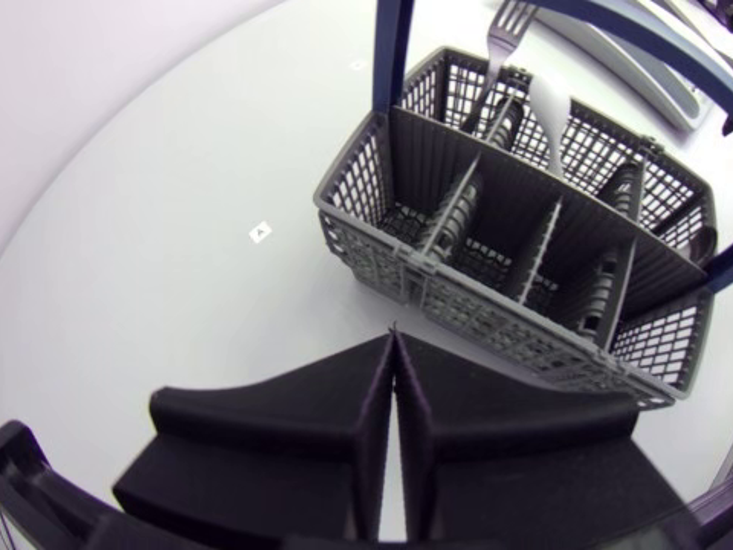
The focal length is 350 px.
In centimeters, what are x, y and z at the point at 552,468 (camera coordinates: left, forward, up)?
(-2.3, 3.5, -2.6)

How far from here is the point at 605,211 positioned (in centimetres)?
15.3

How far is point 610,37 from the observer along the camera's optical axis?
33.0 centimetres

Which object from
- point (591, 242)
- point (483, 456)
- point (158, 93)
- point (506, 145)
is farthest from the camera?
point (158, 93)

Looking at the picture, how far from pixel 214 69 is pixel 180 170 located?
0.18 meters

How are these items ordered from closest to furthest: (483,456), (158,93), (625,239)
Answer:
1. (483,456)
2. (625,239)
3. (158,93)

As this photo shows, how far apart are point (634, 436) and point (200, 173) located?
48.2 centimetres

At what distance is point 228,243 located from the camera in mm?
295

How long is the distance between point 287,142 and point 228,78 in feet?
0.56

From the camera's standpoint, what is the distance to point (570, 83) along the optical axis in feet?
1.06

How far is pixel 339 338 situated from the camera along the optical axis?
25.8 cm

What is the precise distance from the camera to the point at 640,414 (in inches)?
8.08

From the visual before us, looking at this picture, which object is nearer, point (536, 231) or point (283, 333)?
point (536, 231)

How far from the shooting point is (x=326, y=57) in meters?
0.37

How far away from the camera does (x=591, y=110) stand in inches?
6.67

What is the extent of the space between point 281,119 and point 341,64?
10.8 cm

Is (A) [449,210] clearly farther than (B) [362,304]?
No

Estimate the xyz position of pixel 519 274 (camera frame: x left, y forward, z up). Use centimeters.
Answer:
(-8.6, 18.1, 0.0)

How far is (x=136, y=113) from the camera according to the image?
1.267 feet

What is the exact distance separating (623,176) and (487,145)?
4.29 inches

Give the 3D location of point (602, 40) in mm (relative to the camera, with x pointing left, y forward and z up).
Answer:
(-305, 296, 304)

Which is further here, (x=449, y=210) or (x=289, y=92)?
(x=289, y=92)

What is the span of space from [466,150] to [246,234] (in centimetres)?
20.4
